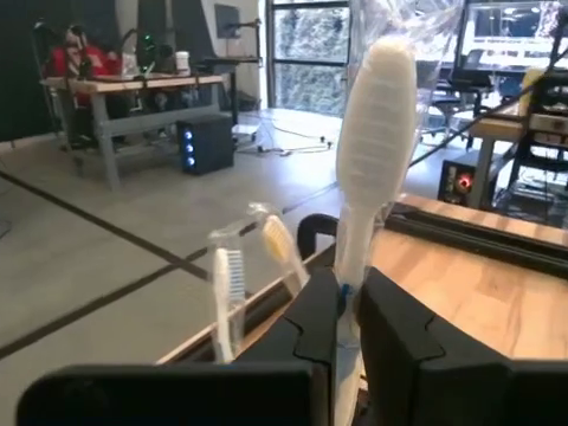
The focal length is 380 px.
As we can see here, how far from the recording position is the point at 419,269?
1.770 ft

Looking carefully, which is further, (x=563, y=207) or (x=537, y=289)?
(x=563, y=207)

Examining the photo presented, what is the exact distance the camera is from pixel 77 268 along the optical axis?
220.1 centimetres

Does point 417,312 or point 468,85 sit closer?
point 417,312

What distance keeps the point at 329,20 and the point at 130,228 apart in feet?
12.042

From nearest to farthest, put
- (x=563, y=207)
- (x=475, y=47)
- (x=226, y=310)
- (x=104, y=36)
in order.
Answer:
(x=226, y=310), (x=563, y=207), (x=475, y=47), (x=104, y=36)

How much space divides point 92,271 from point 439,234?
203.6 cm

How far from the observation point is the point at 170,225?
2.665 m

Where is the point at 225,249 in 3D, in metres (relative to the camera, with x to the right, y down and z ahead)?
(-0.034, 0.021, 0.226)

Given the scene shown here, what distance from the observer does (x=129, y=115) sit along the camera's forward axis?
341.8 centimetres

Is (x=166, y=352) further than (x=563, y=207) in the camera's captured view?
No

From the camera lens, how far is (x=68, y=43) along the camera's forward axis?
11.094 ft

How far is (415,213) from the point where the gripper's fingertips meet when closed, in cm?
60.6

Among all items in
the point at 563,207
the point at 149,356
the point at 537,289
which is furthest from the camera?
the point at 563,207

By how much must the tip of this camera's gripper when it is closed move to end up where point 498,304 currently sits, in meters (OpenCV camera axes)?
(0.251, 0.095, 0.351)

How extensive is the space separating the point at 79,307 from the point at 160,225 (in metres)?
0.882

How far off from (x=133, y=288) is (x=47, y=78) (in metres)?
2.417

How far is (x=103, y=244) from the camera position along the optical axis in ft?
8.005

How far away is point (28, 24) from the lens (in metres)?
4.025

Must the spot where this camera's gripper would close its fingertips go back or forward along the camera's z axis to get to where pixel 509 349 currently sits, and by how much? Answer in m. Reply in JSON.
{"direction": "forward", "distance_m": 0.280}

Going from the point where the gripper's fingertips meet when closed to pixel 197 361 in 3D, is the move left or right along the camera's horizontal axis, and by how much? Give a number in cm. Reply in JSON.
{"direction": "left", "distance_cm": 10.2}

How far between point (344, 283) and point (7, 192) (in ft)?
12.831

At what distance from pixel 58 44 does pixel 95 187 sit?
136.6 cm

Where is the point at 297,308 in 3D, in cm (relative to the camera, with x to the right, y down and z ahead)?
(0.3, 2.0, 7.8)

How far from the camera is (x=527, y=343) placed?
39.5 cm

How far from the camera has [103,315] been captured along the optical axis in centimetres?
181.0

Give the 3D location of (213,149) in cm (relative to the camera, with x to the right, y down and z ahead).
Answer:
(-65.3, -59.3, 366.1)
